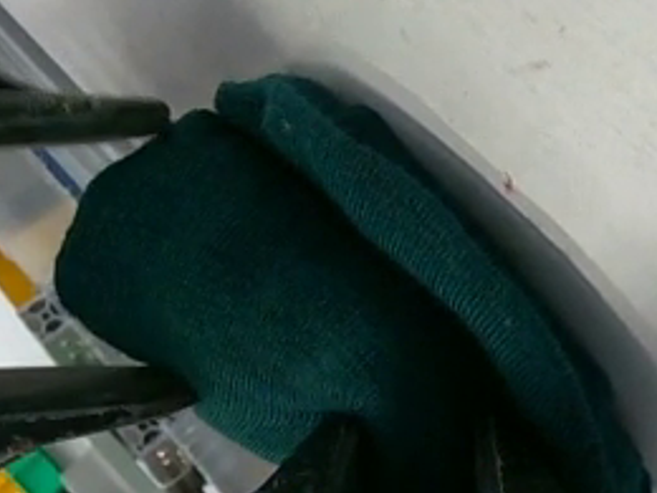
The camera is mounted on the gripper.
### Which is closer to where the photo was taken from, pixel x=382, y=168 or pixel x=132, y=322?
Depth-wise, of pixel x=382, y=168 and pixel x=132, y=322, the nearer is pixel x=382, y=168.

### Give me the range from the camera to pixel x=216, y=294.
The camera's distance to pixel x=216, y=294 comes out to 13.9 cm.

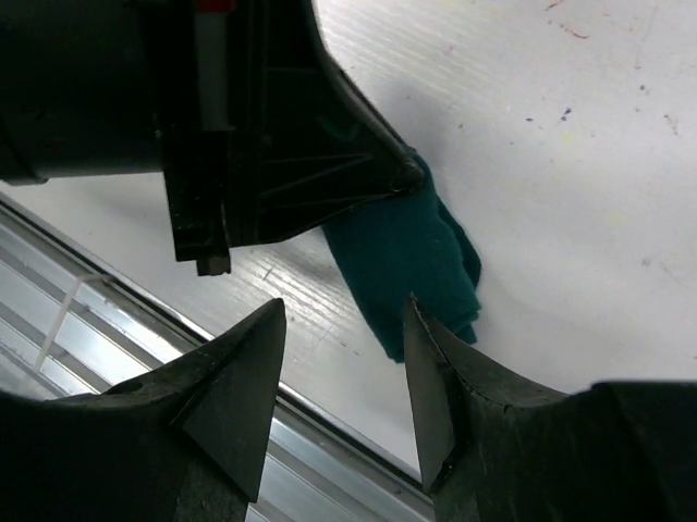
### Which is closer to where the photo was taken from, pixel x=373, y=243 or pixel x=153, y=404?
Depth-wise, of pixel x=373, y=243 and pixel x=153, y=404, the nearer is pixel x=153, y=404.

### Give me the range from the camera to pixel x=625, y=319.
The camera's distance to pixel x=625, y=319 comes out to 18.6 cm.

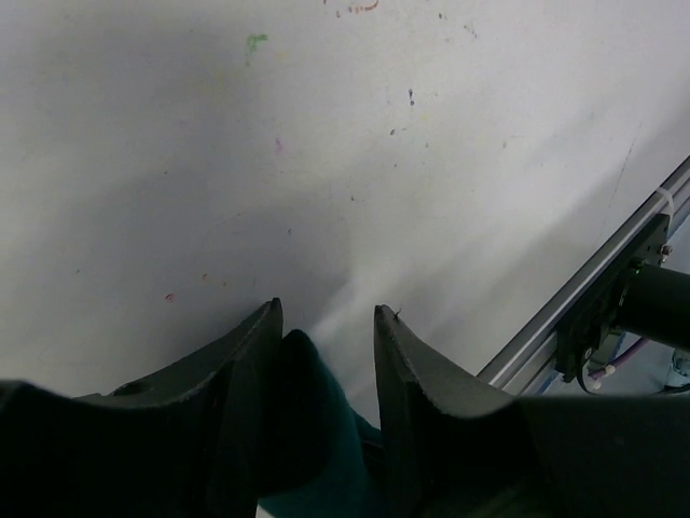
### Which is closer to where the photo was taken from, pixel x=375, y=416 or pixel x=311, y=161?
Depth-wise, of pixel x=375, y=416 and pixel x=311, y=161, the nearer is pixel x=311, y=161.

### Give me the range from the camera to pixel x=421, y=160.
The camera's distance to pixel x=421, y=160 comes out to 17.9 cm.

